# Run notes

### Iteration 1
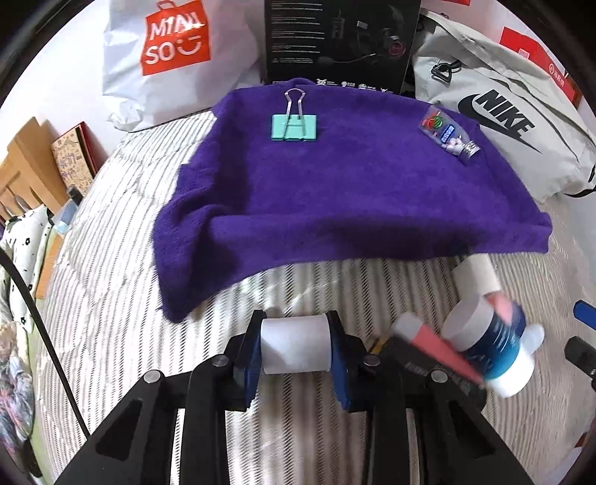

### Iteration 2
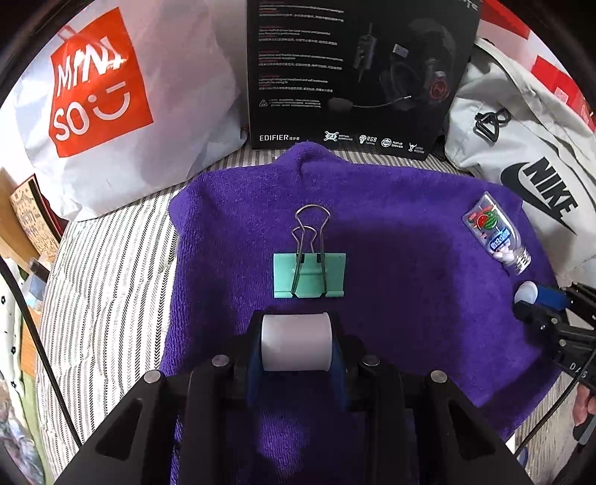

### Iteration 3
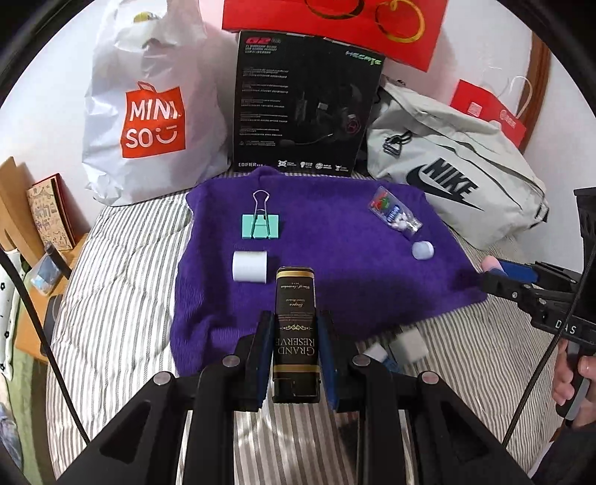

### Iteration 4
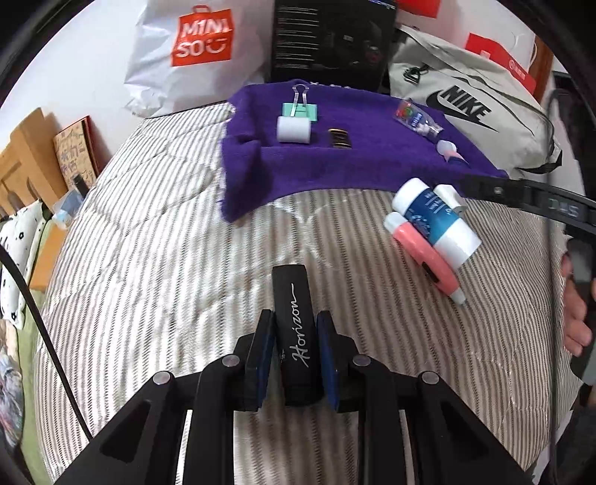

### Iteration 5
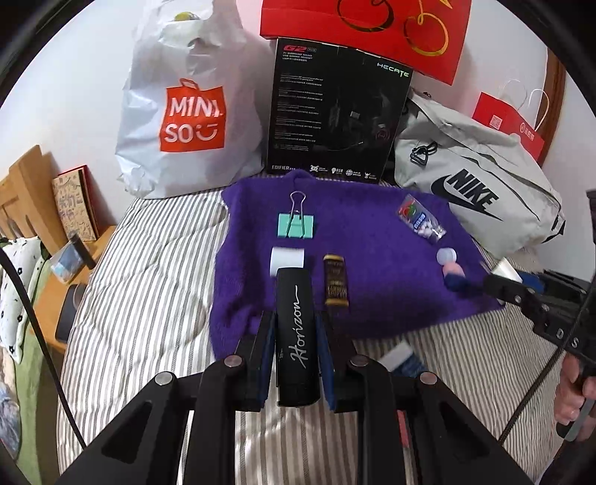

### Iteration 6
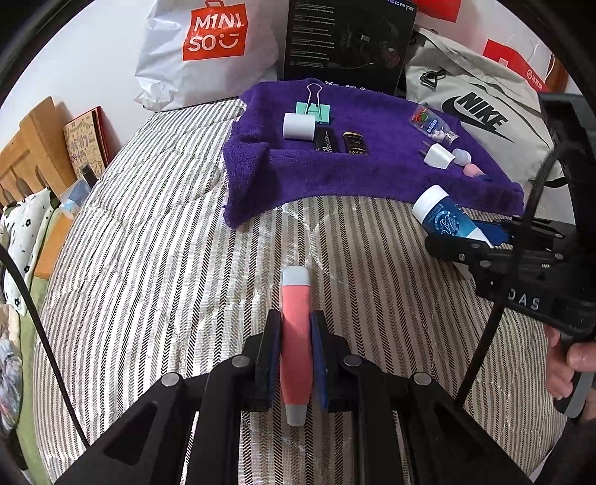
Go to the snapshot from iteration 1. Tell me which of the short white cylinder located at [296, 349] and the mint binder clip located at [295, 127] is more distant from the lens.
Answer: mint binder clip
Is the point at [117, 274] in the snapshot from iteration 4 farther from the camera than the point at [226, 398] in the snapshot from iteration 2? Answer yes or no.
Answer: yes
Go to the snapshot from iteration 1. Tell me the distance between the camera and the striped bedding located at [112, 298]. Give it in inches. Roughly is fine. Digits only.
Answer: 5
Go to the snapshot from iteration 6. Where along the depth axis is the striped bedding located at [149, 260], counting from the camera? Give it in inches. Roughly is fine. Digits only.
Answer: 5
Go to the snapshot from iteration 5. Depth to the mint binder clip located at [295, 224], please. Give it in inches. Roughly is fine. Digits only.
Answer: 10
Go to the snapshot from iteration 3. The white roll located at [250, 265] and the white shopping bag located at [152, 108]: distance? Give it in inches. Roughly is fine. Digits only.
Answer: 8
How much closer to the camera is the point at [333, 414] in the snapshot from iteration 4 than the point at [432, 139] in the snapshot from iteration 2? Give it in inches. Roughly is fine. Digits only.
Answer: 4
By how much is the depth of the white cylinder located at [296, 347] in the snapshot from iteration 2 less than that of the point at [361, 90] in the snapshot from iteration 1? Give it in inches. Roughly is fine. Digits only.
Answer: 5
